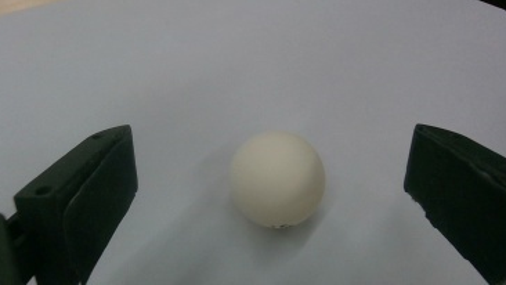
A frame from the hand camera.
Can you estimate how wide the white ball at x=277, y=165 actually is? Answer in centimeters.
3.7 centimeters
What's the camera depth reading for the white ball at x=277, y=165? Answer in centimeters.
11.3 centimeters
